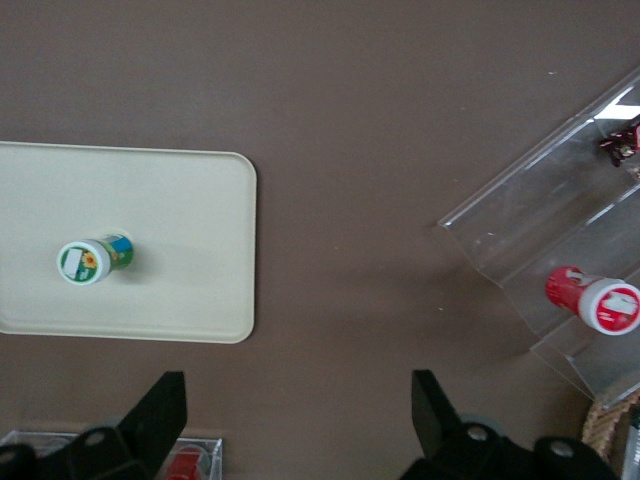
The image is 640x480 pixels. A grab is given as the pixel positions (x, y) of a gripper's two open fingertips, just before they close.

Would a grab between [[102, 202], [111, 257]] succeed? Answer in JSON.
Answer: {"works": false, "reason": "finger_hits_object"}

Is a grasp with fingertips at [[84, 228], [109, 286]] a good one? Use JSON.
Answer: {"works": true}

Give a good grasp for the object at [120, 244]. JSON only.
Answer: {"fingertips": [[82, 231], [106, 285]]}

